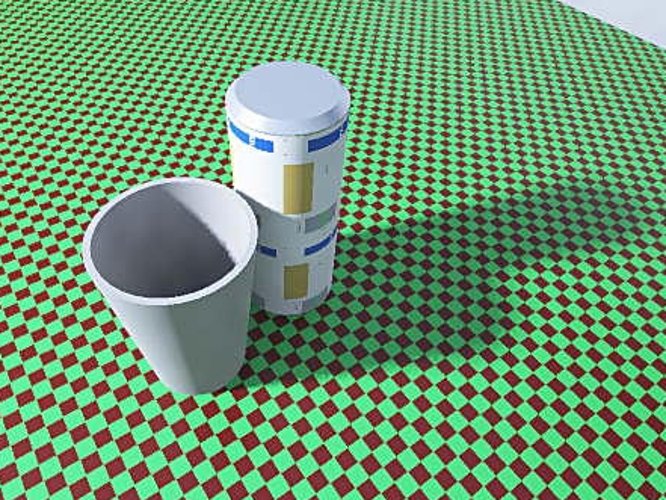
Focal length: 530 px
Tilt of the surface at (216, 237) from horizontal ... 83 degrees
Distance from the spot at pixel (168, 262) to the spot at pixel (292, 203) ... 7.6 cm
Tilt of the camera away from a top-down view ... 41 degrees
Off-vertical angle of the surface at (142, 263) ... 7 degrees
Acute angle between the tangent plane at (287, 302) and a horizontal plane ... 90 degrees
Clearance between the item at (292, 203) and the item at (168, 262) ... 0.6 cm
